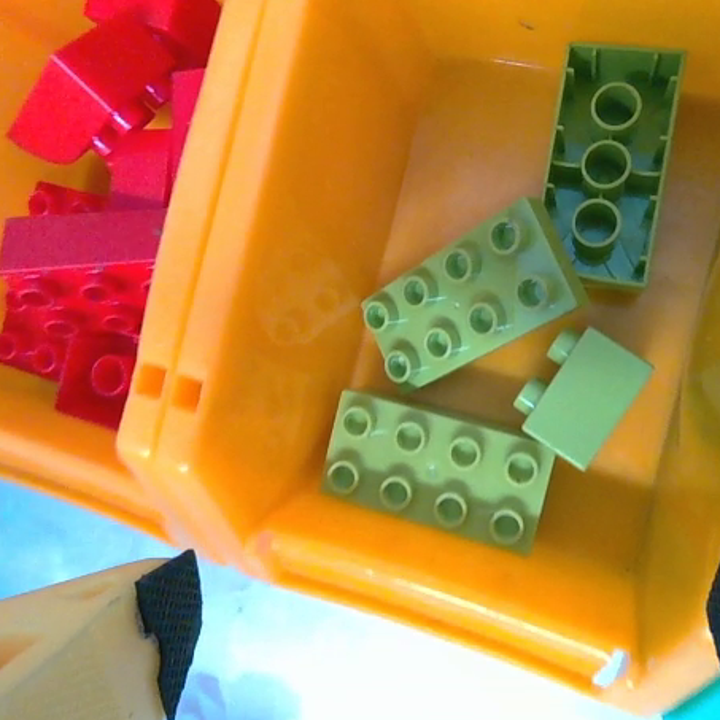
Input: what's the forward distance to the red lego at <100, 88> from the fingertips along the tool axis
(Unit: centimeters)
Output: Estimated 12 cm.
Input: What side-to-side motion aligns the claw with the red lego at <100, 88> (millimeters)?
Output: Maybe 96 mm left.
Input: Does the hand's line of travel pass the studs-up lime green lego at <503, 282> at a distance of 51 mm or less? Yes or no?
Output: yes
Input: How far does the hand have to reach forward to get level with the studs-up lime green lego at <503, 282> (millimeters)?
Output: 89 mm from the fingertips.
